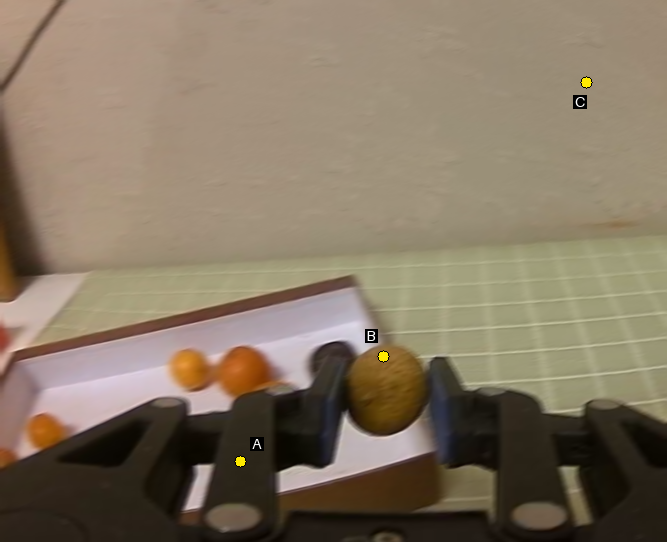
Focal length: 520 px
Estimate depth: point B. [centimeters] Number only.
14.7
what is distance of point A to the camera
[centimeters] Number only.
7.9
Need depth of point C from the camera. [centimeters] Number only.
45.4
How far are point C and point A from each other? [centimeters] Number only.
51.0
